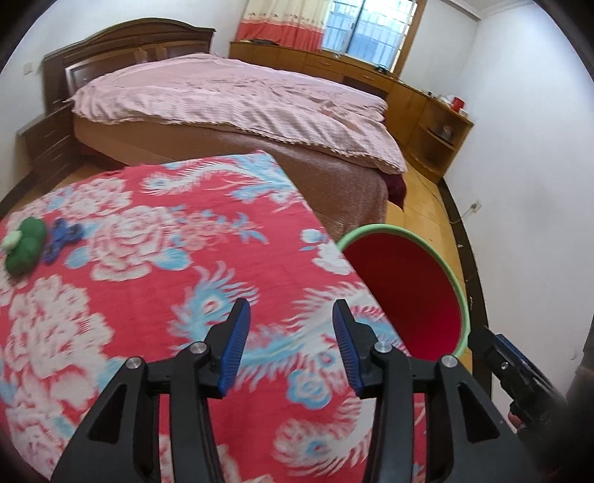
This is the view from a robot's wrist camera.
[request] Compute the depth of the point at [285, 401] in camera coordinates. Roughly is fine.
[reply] 15 cm
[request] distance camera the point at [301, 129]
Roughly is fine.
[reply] 66 cm
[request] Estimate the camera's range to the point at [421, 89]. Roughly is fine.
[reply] 215 cm
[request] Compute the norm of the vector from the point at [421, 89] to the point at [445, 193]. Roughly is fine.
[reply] 165 cm
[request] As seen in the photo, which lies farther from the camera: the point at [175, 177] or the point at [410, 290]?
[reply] The point at [410, 290]
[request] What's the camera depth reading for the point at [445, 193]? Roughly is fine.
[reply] 177 cm
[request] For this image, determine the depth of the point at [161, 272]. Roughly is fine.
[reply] 19 cm
